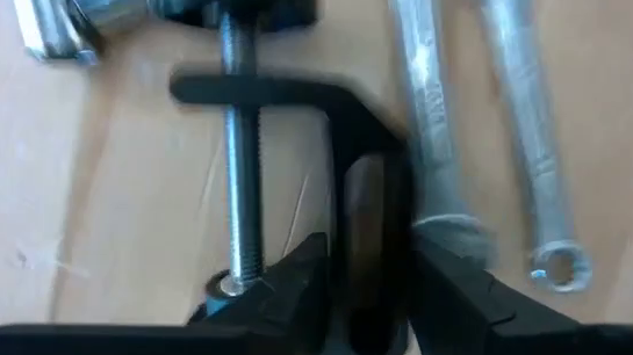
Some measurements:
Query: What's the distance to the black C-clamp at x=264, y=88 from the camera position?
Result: about 8.4 cm
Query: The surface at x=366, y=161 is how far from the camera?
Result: about 9.0 cm
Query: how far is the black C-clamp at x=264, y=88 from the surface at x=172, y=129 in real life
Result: about 4.4 cm
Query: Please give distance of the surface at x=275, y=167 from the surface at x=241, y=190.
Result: about 2.9 cm
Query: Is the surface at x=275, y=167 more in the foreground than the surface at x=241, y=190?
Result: no
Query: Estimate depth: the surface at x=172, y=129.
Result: about 11.4 cm
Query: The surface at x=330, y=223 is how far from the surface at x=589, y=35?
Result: about 9.4 cm
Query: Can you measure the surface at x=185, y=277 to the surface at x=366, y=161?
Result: about 6.9 cm
